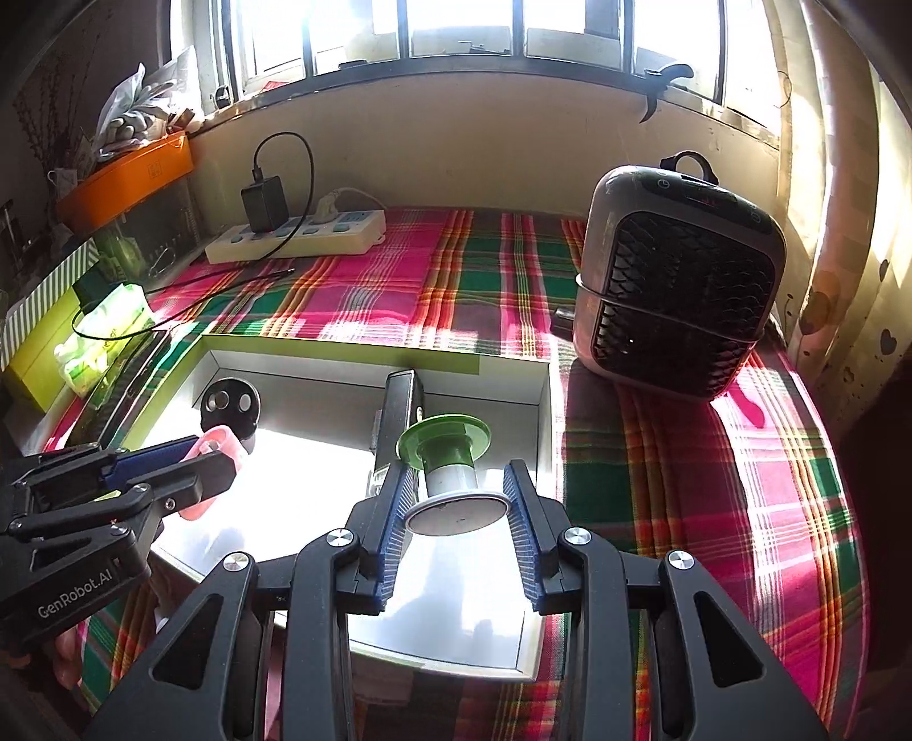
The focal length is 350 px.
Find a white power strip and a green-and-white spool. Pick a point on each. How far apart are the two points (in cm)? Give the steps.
White power strip: at (353, 232), depth ≈ 33.4 cm
Green-and-white spool: at (444, 446), depth ≈ 11.2 cm
Offset across the image ≈ 20.5 cm
Depth offset = 33.4 - 11.2 = 22.2 cm
Total distance = √(offset across the image² + depth offset²) = √(20.5² + 22.2²) = 30.2 cm
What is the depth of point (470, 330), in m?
0.252
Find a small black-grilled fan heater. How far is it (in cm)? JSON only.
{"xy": [679, 279], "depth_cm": 14.4}
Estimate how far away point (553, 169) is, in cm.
37.6
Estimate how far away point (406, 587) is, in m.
0.134
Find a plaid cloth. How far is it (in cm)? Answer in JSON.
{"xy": [733, 479], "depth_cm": 15.7}
